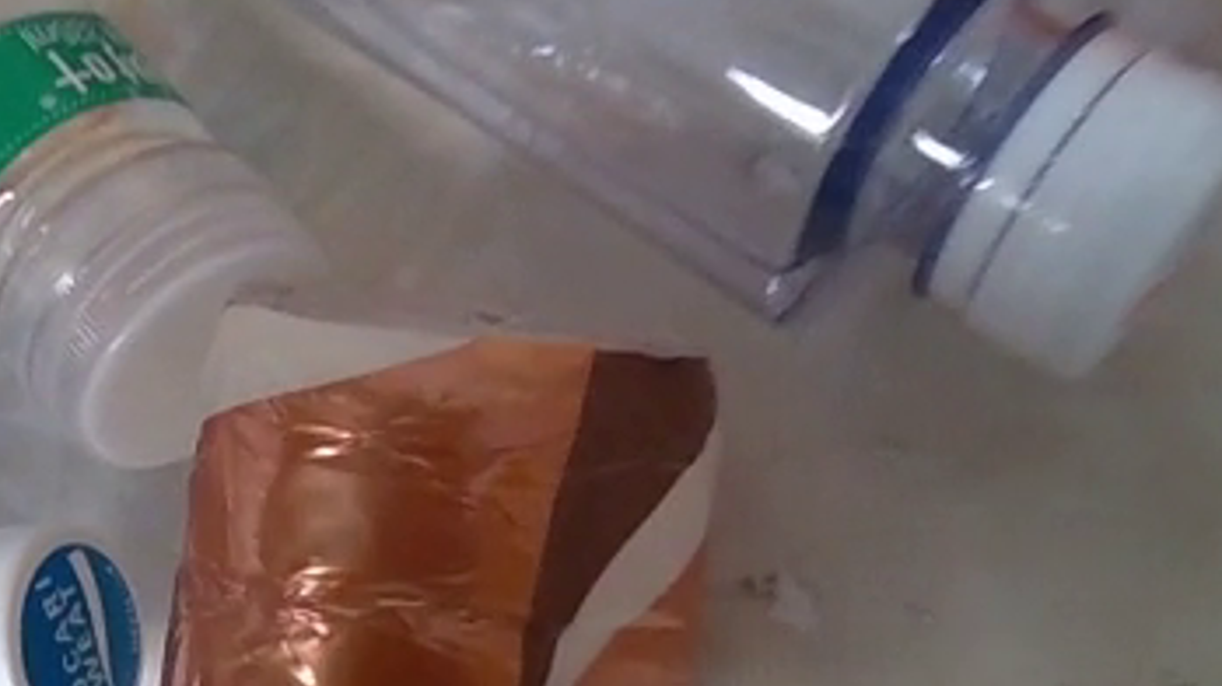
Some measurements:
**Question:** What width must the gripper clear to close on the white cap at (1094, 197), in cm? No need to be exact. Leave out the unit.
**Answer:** 2

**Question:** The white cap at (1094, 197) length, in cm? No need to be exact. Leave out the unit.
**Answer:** 3

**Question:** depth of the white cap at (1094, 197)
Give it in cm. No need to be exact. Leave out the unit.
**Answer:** 13

